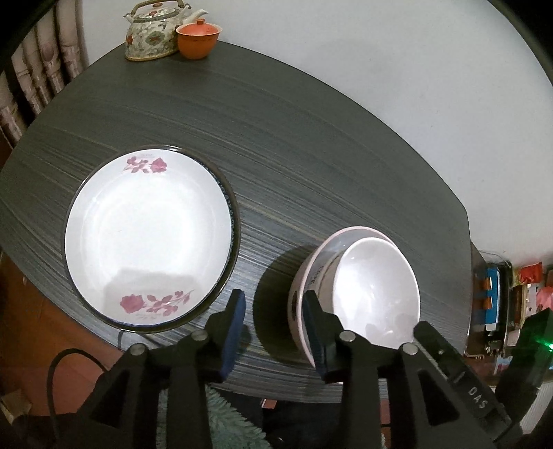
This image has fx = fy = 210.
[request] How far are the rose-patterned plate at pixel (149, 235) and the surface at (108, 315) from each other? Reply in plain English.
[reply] About 91 mm apart.
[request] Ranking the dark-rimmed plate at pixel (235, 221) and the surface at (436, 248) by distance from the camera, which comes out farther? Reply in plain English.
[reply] The more distant is the surface at (436, 248).
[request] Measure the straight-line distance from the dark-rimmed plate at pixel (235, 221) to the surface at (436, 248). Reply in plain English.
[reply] Somewhere around 445 mm.
